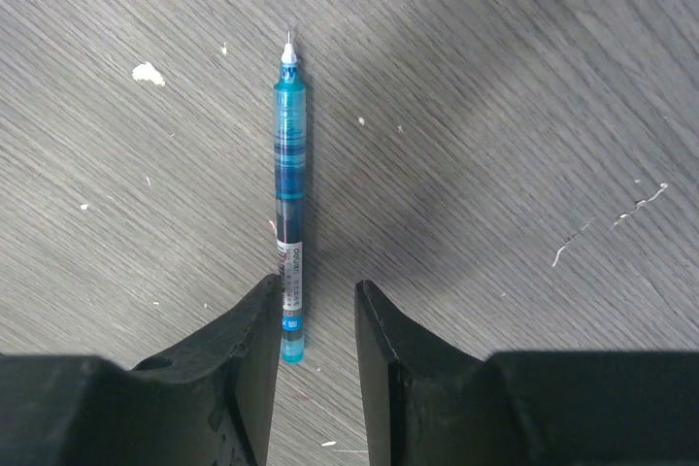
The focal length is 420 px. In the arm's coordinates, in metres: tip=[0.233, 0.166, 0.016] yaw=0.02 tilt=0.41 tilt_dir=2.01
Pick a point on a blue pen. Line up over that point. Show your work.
Blue pen: pixel (288, 89)
Going straight down, the gripper lands at: (321, 274)
Offset right in the image ≈ -0.007 m
Offset up in the image ≈ 0.067 m
Image right, in the arm's axes = (cos(yaw), sin(yaw)) = (cos(0.02), sin(0.02)) = (1.000, 0.020)
Image up, in the arm's axes = (-sin(yaw), cos(yaw)) = (-0.020, 1.000)
Move = offset right × image right + offset up × image up = -0.007 × (1.000, 0.020) + 0.067 × (-0.020, 1.000) = (-0.008, 0.067) m
Goal = tip + move = (0.233, 0.166) + (-0.008, 0.067) = (0.225, 0.233) m
Length of the move = √((-0.008)² + 0.067²) = 0.067 m
Lined up before moving (within 0.02 m)? 0.067 ≥ 0.02, so no
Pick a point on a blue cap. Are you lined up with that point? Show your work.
Blue cap: pixel (291, 347)
Going straight down, the gripper lands at: (321, 274)
Offset right in the image ≈ -0.011 m
Offset up in the image ≈ -0.032 m
Image right, in the arm's axes = (cos(yaw), sin(yaw)) = (cos(0.02), sin(0.02)) = (1.000, 0.020)
Image up, in the arm's axes = (-sin(yaw), cos(yaw)) = (-0.020, 1.000)
Move = offset right × image right + offset up × image up = -0.011 × (1.000, 0.020) + (-0.032) × (-0.020, 1.000) = (-0.010, -0.032) m
Goal = tip + move = (0.233, 0.166) + (-0.010, -0.032) = (0.223, 0.134) m
Length of the move = √((-0.010)² + (-0.032)²) = 0.034 m
Lined up (within 0.02 m)? 0.034 ≥ 0.02, so no
